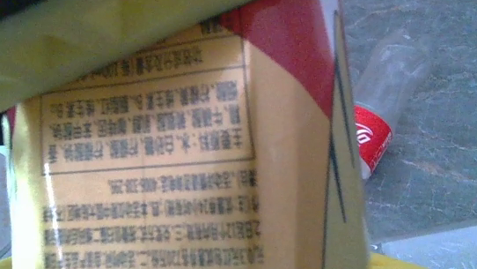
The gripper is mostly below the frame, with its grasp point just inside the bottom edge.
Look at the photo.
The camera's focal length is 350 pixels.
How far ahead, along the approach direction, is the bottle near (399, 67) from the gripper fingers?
33.2 cm
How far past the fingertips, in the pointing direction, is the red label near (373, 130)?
21.6 cm
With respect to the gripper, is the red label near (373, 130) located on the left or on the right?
right
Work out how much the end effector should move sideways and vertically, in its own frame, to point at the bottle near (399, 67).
right 22.9 cm and down 3.9 cm
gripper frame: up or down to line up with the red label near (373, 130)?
down
